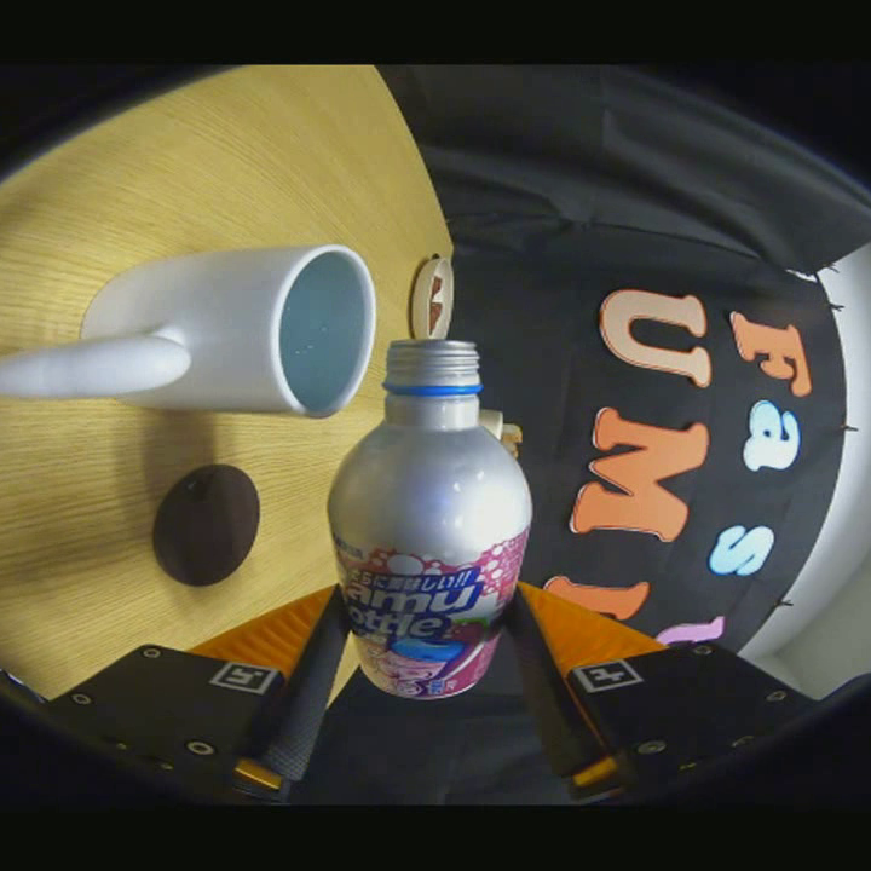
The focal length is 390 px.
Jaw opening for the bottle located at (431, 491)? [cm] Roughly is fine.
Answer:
roughly 6 cm
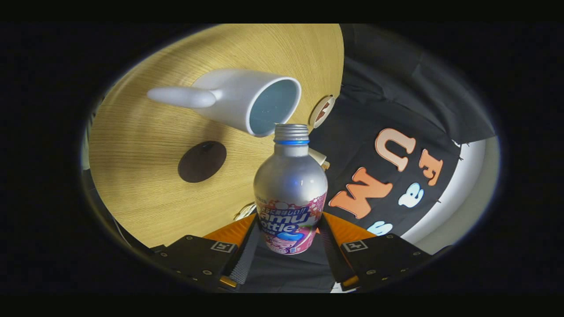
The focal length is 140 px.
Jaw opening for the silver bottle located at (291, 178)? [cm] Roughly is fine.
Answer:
roughly 6 cm
